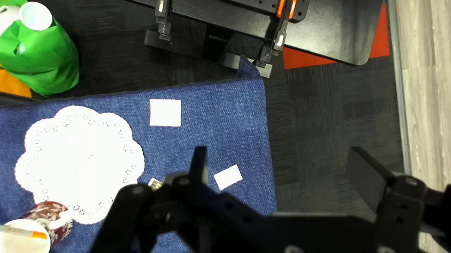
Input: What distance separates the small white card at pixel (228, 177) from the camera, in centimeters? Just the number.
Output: 58.8
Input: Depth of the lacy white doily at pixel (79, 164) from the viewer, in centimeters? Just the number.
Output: 53.9
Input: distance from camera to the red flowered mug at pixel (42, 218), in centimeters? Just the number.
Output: 47.8
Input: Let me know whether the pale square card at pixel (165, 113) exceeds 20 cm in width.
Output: No.
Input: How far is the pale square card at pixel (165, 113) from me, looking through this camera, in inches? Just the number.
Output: 21.9
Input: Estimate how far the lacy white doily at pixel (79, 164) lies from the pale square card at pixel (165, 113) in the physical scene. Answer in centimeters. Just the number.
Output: 20.7
